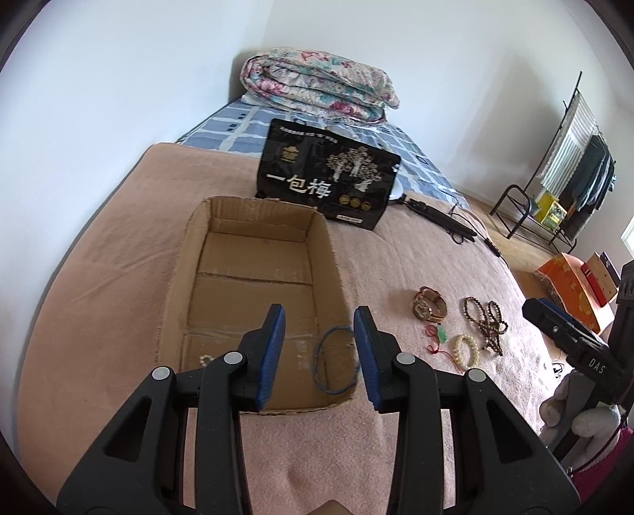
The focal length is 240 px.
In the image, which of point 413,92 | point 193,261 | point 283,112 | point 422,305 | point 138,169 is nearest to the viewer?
point 193,261

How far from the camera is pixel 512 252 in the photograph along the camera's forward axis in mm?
1395

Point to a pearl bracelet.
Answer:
(205, 359)

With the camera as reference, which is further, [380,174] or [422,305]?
[380,174]

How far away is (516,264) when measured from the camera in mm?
1297

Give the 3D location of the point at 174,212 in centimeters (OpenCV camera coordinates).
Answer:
(-23.3, -6.1, 34.7)

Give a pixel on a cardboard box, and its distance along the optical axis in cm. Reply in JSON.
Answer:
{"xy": [254, 222], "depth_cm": 34.1}

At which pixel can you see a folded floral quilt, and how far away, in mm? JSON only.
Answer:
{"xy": [317, 85], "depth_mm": 917}

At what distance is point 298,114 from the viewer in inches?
38.57

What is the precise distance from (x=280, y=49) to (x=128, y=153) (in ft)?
2.697

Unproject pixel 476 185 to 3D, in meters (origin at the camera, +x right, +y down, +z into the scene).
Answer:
(1.433, -0.575, 1.814)

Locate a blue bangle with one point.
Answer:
(335, 363)

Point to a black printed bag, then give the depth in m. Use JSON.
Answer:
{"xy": [329, 174], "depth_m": 0.403}

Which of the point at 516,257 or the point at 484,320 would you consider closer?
the point at 484,320

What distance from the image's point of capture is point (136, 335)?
0.668 ft

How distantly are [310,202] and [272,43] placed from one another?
135.7 centimetres

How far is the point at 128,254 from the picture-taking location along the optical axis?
26.5 cm

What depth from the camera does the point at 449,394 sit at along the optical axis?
2.37 inches

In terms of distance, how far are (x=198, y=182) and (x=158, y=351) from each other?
35.3cm

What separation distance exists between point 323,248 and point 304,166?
0.161 metres

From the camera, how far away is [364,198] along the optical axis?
417 mm

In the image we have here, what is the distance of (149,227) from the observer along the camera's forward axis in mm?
310
